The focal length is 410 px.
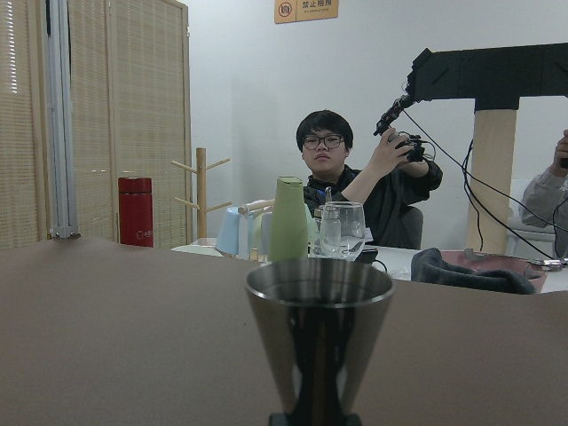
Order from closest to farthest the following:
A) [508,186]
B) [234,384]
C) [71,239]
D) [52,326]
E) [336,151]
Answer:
[234,384] < [52,326] < [71,239] < [508,186] < [336,151]

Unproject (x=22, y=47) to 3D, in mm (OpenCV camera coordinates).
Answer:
(-776, -497, 1215)

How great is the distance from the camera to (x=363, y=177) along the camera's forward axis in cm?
126.8

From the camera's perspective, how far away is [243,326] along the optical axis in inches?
16.44

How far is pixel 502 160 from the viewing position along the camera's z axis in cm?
103.0

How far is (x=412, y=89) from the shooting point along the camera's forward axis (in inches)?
44.04

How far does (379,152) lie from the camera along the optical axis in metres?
1.246

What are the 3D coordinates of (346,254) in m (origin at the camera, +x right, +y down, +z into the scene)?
(0.103, 0.065, 0.687)

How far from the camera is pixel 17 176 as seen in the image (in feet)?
4.033

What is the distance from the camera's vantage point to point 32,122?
1.257 m

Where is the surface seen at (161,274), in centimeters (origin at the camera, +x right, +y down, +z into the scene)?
(-17.4, 8.4, 58.5)

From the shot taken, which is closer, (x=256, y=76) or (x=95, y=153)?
(x=95, y=153)

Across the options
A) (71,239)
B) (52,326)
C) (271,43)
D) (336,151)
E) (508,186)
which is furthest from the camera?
(271,43)

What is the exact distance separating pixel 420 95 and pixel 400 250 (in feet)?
1.447

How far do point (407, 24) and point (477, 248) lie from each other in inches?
65.44

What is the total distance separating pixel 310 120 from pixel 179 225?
901mm

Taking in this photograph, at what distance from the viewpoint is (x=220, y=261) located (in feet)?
2.169

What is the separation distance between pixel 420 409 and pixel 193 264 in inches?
17.20

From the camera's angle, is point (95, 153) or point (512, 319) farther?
point (95, 153)

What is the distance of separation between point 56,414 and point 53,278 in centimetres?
33.6

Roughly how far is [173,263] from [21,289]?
0.206m

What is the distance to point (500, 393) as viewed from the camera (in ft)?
0.997

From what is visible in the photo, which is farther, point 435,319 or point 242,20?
point 242,20
